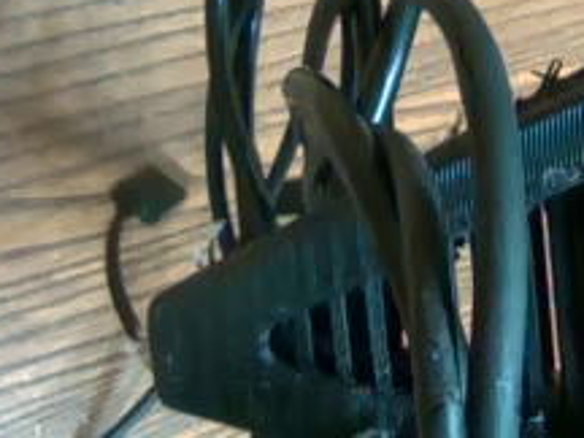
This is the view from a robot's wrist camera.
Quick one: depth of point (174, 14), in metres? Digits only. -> 0.280
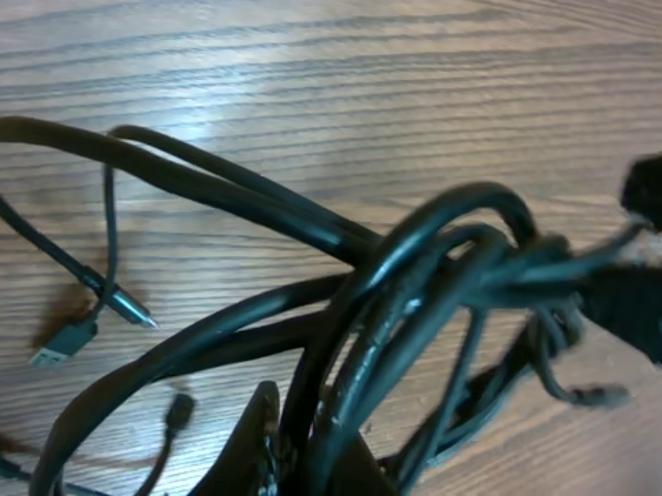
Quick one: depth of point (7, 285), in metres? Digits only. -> 0.188
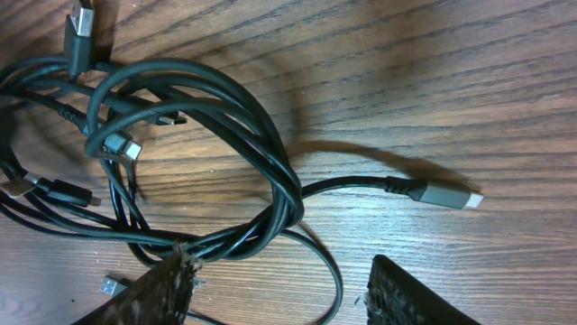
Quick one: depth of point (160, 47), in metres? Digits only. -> 0.128
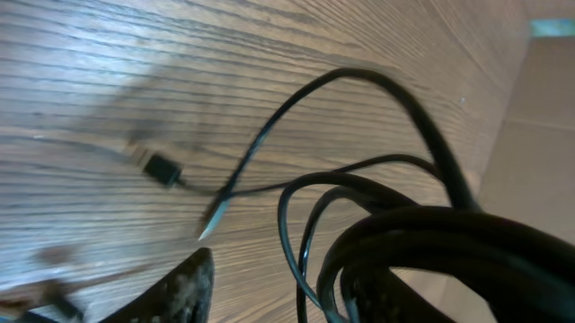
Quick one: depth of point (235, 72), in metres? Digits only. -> 0.215
